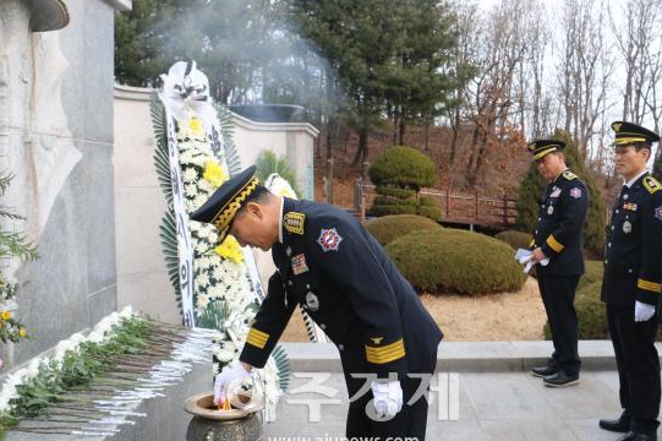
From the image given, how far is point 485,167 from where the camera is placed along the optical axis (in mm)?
28499

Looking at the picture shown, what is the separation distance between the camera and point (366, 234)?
262cm

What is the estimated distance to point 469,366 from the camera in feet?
19.1

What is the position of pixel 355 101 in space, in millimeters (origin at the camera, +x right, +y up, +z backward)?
(886, 4306, -24284)

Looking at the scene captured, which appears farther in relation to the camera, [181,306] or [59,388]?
[181,306]

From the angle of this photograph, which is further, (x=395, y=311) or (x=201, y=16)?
(x=201, y=16)

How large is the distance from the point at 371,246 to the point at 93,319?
212 cm

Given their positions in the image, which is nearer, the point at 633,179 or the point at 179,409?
the point at 179,409

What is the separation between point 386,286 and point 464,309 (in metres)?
6.66

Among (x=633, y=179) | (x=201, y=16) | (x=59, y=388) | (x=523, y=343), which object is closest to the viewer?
(x=59, y=388)

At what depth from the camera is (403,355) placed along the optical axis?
8.20ft

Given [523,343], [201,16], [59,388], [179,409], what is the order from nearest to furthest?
[59,388], [179,409], [523,343], [201,16]

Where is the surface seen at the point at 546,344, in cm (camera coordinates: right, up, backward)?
(201, -116, -625)

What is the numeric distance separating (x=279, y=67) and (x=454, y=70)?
22.4 ft

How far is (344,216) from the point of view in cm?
257

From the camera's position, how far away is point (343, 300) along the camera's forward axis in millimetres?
2633

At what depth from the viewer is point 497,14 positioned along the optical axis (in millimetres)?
30523

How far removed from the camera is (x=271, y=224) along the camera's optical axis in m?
2.57

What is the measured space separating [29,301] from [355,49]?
20.9 metres

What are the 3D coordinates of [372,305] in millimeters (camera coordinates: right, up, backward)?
(151, -308, -2445)

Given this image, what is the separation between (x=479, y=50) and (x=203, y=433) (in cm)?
2945

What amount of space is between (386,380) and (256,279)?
3.12m

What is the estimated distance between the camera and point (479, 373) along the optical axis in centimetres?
583
